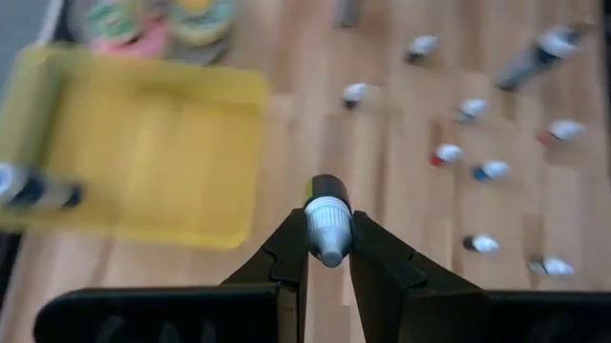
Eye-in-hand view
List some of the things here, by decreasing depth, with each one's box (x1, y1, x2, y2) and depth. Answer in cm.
- dark bottle with white cap: [404, 35, 438, 64]; 39.2 cm
- grey metal object: [496, 48, 544, 91]; 38.1 cm
- round tape roll: [169, 0, 236, 46]; 37.3 cm
- yellow plastic tray: [0, 47, 266, 249]; 36.7 cm
- dark bottle with white cap: [496, 23, 591, 91]; 34.1 cm
- round tape roll: [88, 3, 142, 45]; 34.0 cm
- dark bottle with white cap: [0, 163, 83, 211]; 26.6 cm

